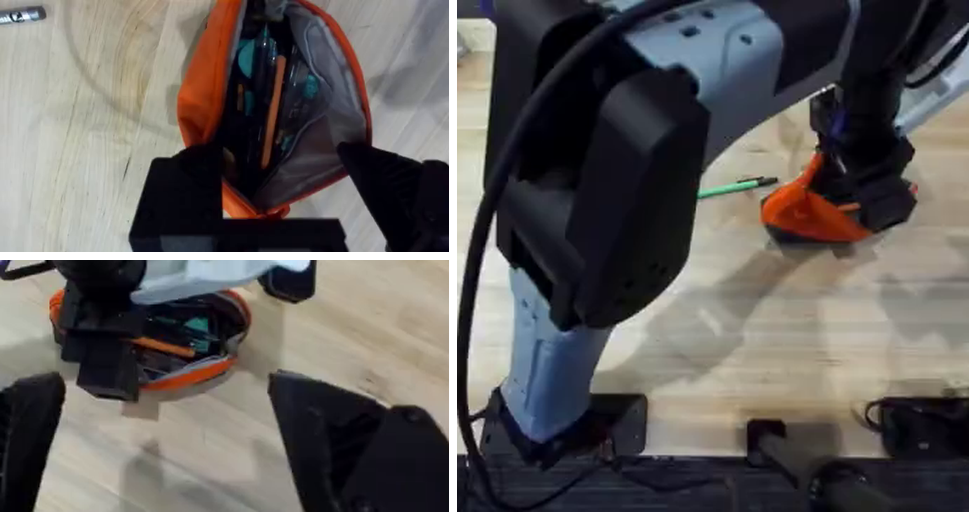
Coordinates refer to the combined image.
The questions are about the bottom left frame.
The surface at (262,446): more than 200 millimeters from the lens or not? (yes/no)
yes
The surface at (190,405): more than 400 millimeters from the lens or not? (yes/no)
yes
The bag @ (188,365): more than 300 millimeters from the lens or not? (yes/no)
yes
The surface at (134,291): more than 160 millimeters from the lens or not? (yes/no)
yes
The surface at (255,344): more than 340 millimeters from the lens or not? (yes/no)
yes
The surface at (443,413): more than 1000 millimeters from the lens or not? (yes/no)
no
